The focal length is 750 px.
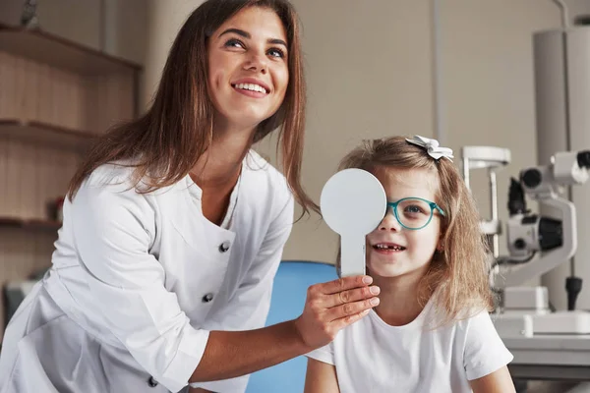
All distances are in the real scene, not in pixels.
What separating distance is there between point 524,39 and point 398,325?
2.63 meters

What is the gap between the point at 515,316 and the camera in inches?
61.7

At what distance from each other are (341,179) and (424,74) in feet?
9.23

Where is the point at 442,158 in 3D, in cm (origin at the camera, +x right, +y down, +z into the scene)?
(25, -7, 131)

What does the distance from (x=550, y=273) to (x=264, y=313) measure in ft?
4.05

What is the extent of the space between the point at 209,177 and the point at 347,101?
2526 mm

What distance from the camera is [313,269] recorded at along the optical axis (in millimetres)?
1740

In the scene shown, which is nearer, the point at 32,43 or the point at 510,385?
the point at 510,385

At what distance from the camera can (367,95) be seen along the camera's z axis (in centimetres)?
387

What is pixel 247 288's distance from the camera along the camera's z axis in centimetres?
159

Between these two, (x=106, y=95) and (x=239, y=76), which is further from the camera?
(x=106, y=95)

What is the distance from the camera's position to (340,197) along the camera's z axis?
1069 mm

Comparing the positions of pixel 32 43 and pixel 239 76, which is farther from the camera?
pixel 32 43

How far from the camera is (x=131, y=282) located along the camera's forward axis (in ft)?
4.09

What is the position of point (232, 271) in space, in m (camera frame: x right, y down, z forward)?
(-0.13, 0.15, 1.55)

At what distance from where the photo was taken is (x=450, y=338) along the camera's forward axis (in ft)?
4.08

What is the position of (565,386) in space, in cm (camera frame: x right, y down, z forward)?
(54, 38, 150)

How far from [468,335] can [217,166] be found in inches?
21.9

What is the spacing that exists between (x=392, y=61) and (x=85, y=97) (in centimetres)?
203

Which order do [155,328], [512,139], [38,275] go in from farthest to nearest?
[38,275] > [512,139] > [155,328]

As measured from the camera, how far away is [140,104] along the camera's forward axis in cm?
477

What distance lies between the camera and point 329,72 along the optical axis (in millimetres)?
3953

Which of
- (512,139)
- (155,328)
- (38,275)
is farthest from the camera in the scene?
(38,275)
